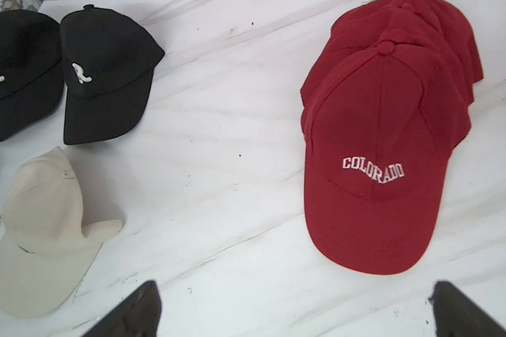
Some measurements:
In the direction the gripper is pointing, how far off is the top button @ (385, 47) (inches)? 8.3 in forward.
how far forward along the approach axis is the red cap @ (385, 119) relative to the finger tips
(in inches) 7.0 in from the fingertips.
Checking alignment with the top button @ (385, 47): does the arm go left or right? Right!
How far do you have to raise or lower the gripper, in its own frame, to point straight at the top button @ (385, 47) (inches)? It's 1.8 in up in the gripper's frame.
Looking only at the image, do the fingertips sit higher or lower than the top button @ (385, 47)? In the image, the fingertips appear lower than the top button @ (385, 47).
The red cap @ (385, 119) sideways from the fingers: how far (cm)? Maybe 8.2 cm to the right.
